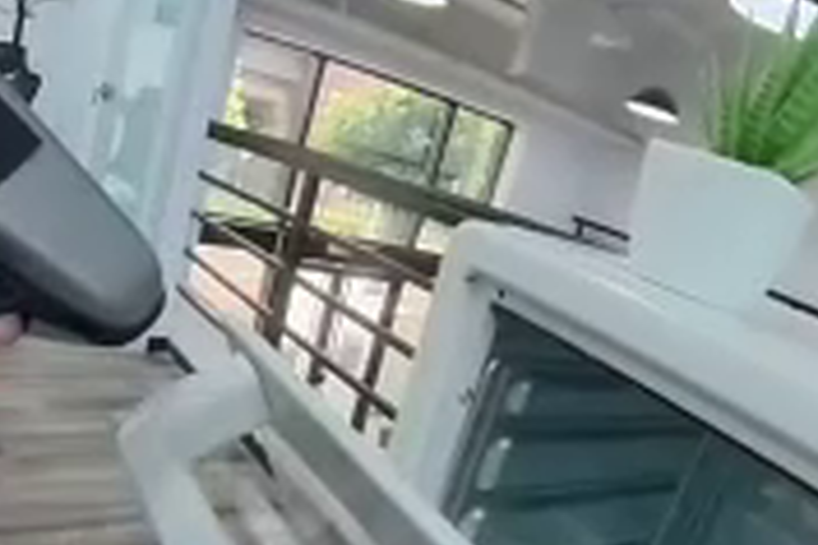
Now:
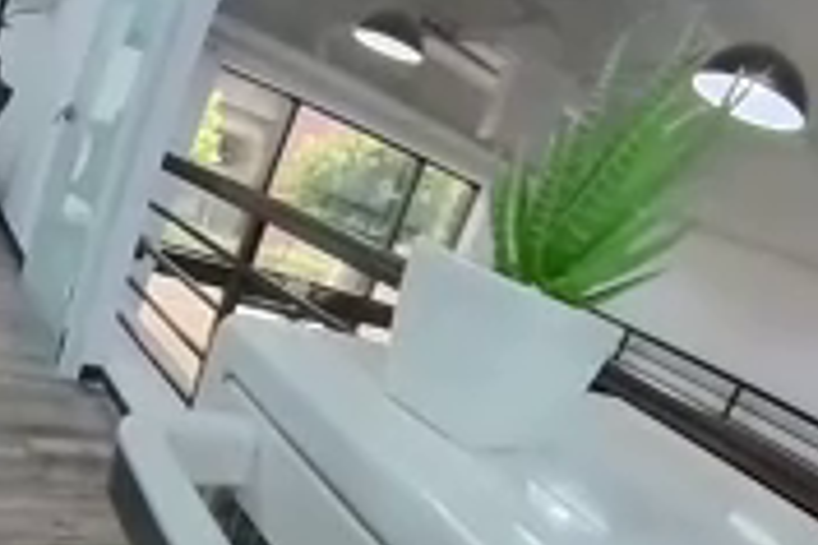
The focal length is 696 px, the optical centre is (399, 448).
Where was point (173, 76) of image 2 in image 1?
[209, 44]
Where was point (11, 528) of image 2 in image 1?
[107, 497]
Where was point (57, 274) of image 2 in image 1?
hidden
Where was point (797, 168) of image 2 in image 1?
out of view
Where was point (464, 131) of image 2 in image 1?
[494, 71]
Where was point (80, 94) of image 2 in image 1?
[113, 73]
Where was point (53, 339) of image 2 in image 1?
hidden
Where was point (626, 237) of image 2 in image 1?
out of view
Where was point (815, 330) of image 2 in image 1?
out of view
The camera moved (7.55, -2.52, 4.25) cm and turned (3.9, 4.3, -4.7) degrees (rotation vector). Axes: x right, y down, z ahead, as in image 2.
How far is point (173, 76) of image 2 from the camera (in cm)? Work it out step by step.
Same point in image 1: (209, 44)
Lens distortion: too large to triangulate
Estimated depth ≈ 258.7 cm
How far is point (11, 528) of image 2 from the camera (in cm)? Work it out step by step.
Same point in image 1: (107, 497)
Lens distortion: too large to triangulate
Estimated depth ≈ 176.3 cm
